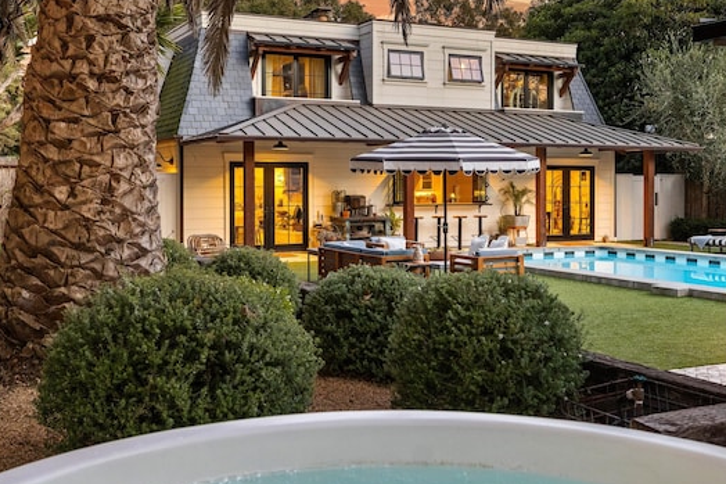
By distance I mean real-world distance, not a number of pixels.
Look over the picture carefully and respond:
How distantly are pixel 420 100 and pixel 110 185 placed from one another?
18.0m

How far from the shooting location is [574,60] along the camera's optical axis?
25.6 meters

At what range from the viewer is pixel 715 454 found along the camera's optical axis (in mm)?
3792

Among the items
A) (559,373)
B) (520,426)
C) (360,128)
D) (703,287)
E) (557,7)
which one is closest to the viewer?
(520,426)

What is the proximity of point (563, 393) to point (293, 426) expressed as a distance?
5.79 ft

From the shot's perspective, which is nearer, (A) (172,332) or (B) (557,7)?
(A) (172,332)

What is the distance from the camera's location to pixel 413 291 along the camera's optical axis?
5.50 meters

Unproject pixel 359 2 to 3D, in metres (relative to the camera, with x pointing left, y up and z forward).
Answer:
(0.17, 12.04, 41.37)

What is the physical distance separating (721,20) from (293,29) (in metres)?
17.2

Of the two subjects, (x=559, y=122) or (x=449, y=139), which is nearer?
(x=449, y=139)

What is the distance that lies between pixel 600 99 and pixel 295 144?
15594 mm

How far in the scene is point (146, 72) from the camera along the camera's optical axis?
637cm

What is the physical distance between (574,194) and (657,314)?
14717 mm

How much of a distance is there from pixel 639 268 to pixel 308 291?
1272 centimetres

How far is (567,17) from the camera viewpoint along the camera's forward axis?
3395cm

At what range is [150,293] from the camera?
181 inches

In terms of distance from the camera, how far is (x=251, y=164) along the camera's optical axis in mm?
18951

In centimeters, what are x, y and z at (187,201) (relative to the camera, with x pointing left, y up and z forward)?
(438, 101, 2079)

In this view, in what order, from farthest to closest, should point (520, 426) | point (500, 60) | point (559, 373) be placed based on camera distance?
point (500, 60) > point (559, 373) > point (520, 426)

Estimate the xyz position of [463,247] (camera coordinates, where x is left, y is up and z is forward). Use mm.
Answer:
(-2739, -150, 22530)

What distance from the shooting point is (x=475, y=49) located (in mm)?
23836

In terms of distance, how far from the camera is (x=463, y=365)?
4.92 metres
